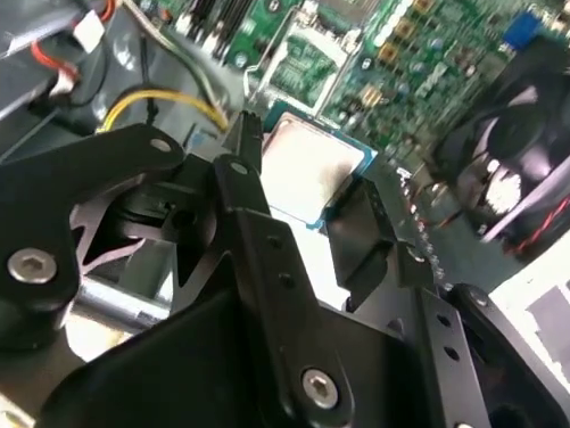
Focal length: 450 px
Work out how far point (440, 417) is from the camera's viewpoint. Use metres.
0.073 metres.
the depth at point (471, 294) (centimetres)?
12.1 centimetres.
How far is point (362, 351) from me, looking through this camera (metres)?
0.086 metres.
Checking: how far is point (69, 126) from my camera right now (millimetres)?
343 millimetres.
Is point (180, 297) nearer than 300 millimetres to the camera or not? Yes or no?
Yes.
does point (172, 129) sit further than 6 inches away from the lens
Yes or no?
Yes.
